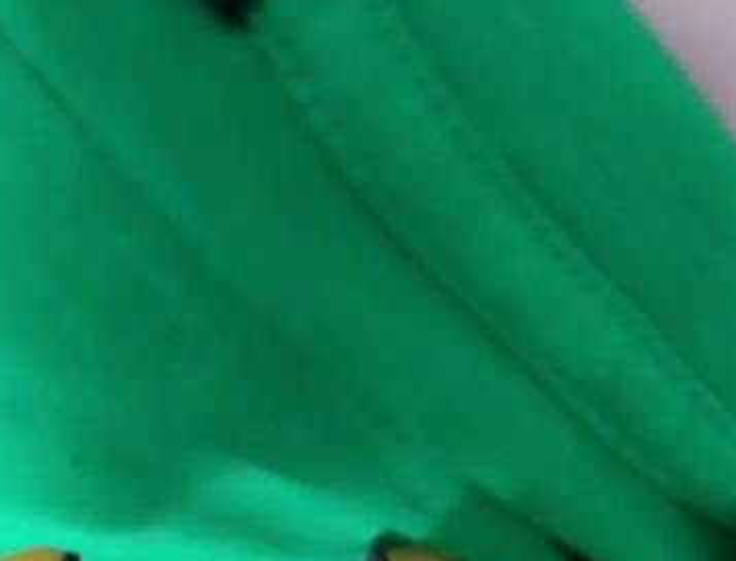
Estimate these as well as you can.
the spot at pixel 603,104 depth from viewpoint = 2.8 inches.
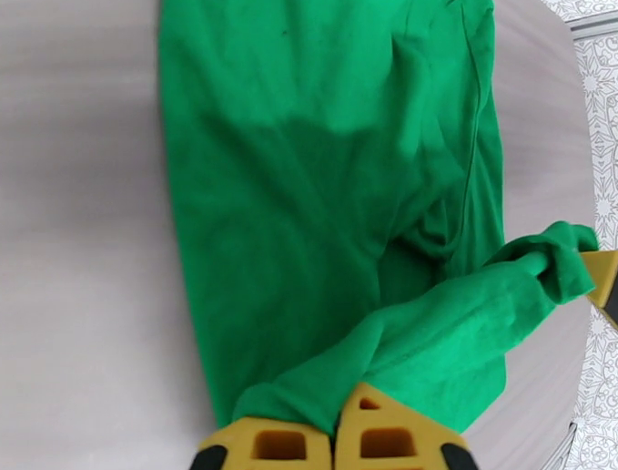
the spot at pixel 125,372 depth from viewpoint = 5.4 inches.
